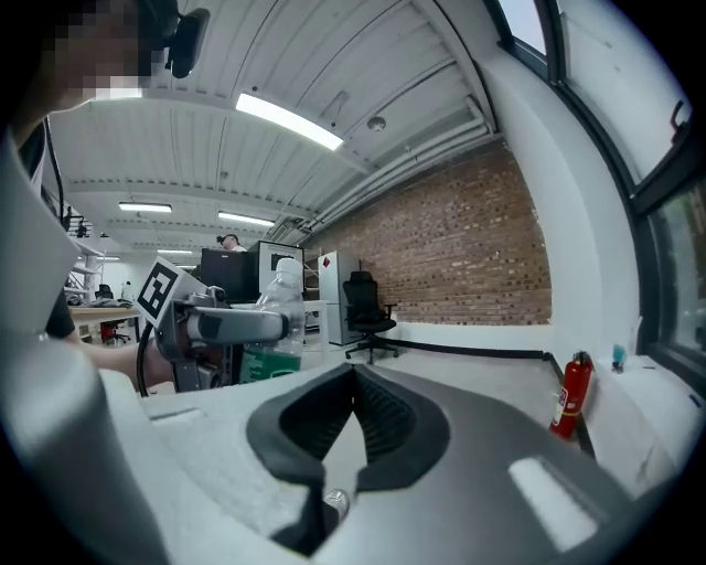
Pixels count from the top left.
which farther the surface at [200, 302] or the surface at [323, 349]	the surface at [323, 349]
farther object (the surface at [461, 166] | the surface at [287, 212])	the surface at [287, 212]
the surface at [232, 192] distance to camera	2.65 m
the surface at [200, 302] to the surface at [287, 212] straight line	3.90 m
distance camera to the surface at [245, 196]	2.85 m
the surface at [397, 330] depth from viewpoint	2.44 m
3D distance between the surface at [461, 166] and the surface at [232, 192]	3.98 m
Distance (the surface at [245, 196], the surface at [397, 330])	3.84 m
